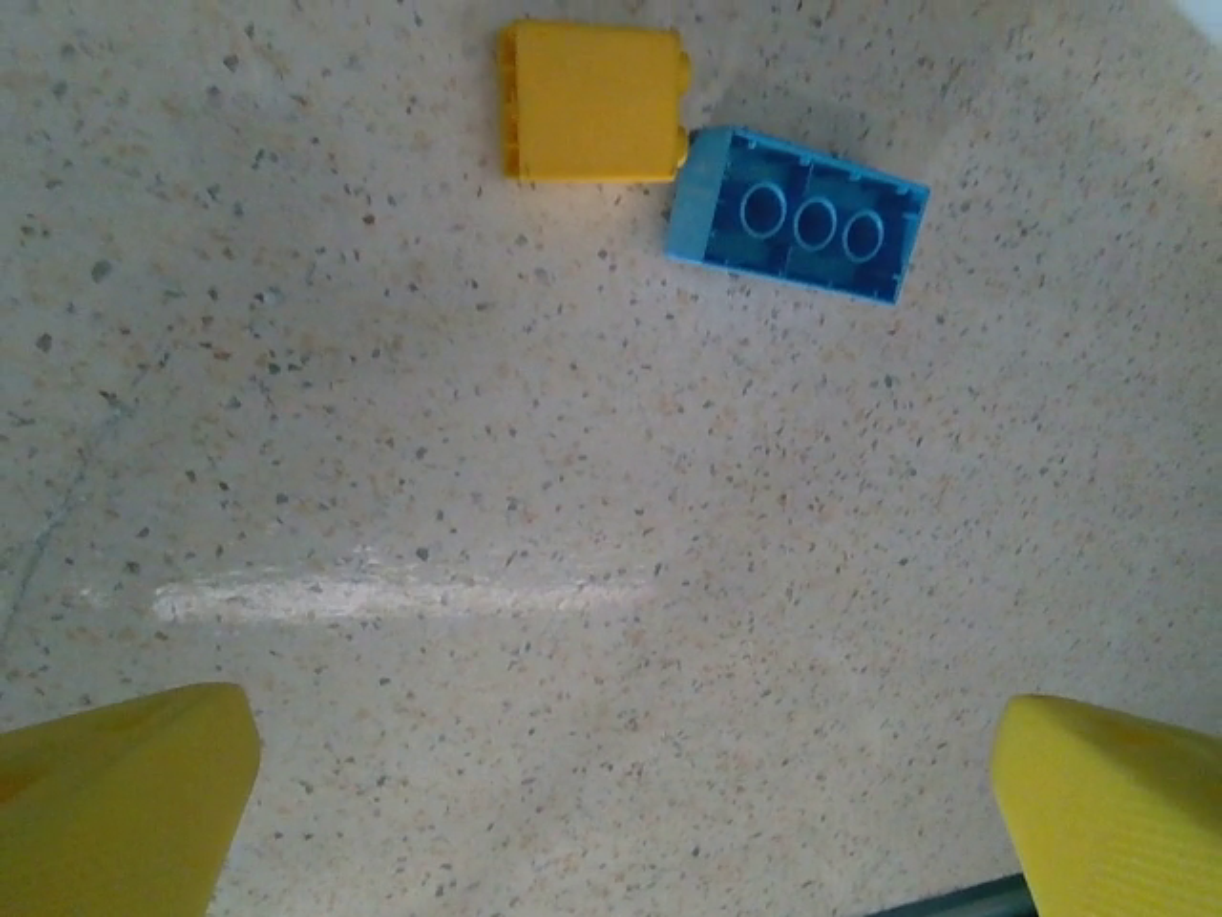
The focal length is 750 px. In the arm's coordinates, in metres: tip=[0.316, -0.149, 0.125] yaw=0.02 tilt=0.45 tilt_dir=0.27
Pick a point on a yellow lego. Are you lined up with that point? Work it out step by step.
Yellow lego: at (592, 94)
Spot straight below the gripper: (434, 448)
Gap right in the picture: about 0.038 m
Gap up in the picture: about 0.081 m
Picture right, in the arm's axes = (cos(yaw), sin(yaw)) = (cos(0.02), sin(0.02)) = (1.000, 0.020)
Picture up, in the arm's axes = (-sin(yaw), cos(yaw)) = (-0.020, 1.000)
Move = gap right * picture right + gap up * picture up = 0.038 * (1.000, 0.020) + 0.081 * (-0.020, 1.000) = (0.036, 0.082) m
New position = tip + move = (0.316, -0.149) + (0.036, 0.082) = (0.352, -0.067) m
Length of the move = sqrt(0.036^2 + 0.082^2) = 0.090 m
Lined up (within 0.02 m)? 0.090 >= 0.02, so no
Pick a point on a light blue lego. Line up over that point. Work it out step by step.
Light blue lego: at (770, 209)
Spot straight below the gripper: (434, 448)
Gap right in the picture: about 0.081 m
Gap up in the picture: about 0.057 m
Picture right, in the arm's axes = (cos(yaw), sin(yaw)) = (cos(0.02), sin(0.02)) = (1.000, 0.020)
Picture up, in the arm's axes = (-sin(yaw), cos(yaw)) = (-0.020, 1.000)
Move = gap right * picture right + gap up * picture up = 0.081 * (1.000, 0.020) + 0.057 * (-0.020, 1.000) = (0.080, 0.059) m
New position = tip + move = (0.316, -0.149) + (0.080, 0.059) = (0.396, -0.090) m
Length of the move = sqrt(0.080^2 + 0.059^2) = 0.099 m
Already lined up (within 0.02 m)? 0.099 >= 0.02, so no
